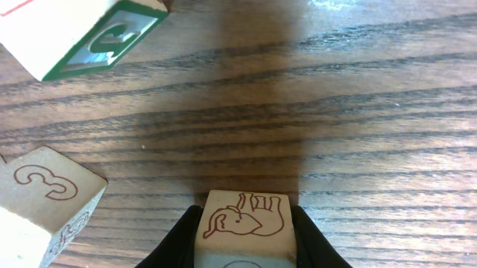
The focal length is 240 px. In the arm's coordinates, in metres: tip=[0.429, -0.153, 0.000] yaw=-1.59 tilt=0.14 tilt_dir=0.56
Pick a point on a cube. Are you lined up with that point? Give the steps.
Cube: pixel (246, 234)
Going straight down, the gripper lands at: (237, 211)
Error right in the picture ≈ 0.004 m
Error up in the picture ≈ 0.010 m (measured parallel to the ground, though from here the point appears below the landing spot)
Picture right, in the arm's axes = (cos(yaw), sin(yaw)) = (cos(-1.59), sin(-1.59)) = (-0.019, -1.000)
Picture up, in the arm's axes = (-sin(yaw), cos(yaw)) = (1.000, -0.019)
Move = error right * picture right + error up * picture up = 0.004 * (-0.019, -1.000) + 0.010 * (1.000, -0.019) = (0.010, -0.004) m
New position = tip + move = (0.429, -0.153) + (0.010, -0.004) = (0.439, -0.157) m
Distance to move = sqrt(0.010^2 + (-0.004)^2) = 0.011 m
Lined up (within 0.02 m)? 0.011 < 0.02, so yes
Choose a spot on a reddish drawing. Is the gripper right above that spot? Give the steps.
Reddish drawing: pixel (241, 219)
Going straight down, the gripper lands at: (237, 211)
Error right in the picture ≈ 0.002 m
Error up in the picture ≈ 0.010 m (measured parallel to the ground, though from here the point appears below the landing spot)
Picture right, in the arm's axes = (cos(yaw), sin(yaw)) = (cos(-1.59), sin(-1.59)) = (-0.019, -1.000)
Picture up, in the arm's axes = (-sin(yaw), cos(yaw)) = (1.000, -0.019)
Move = error right * picture right + error up * picture up = 0.002 * (-0.019, -1.000) + 0.010 * (1.000, -0.019) = (0.010, -0.002) m
New position = tip + move = (0.429, -0.153) + (0.010, -0.002) = (0.439, -0.155) m
Distance to move = sqrt(0.010^2 + (-0.002)^2) = 0.010 m
Lined up (within 0.02 m)? 0.010 < 0.02, so yes
